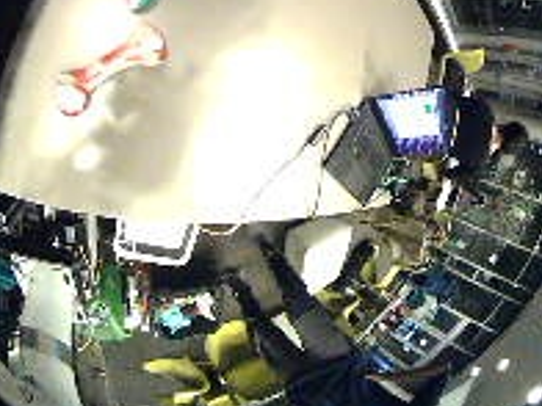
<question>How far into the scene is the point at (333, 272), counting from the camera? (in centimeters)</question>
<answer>about 177 centimeters</answer>
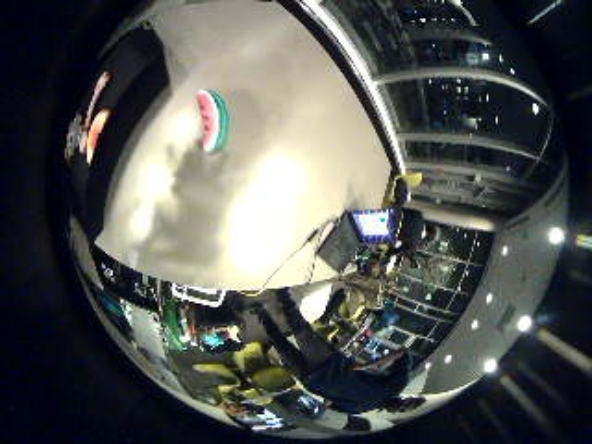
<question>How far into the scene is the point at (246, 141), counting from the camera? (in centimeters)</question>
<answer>about 32 centimeters</answer>
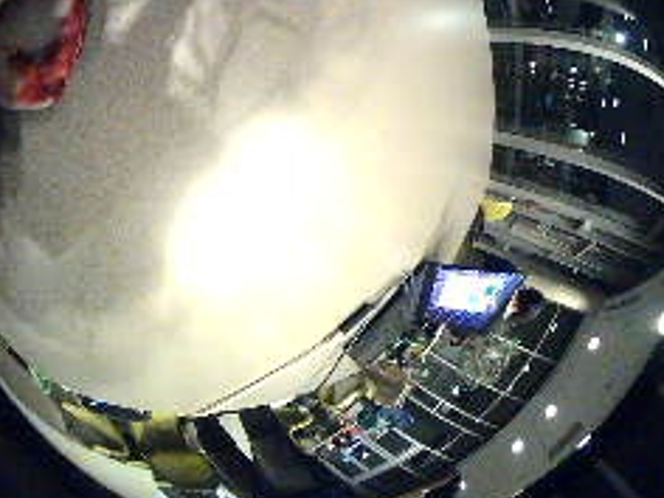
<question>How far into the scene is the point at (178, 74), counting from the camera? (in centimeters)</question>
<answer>about 6 centimeters</answer>
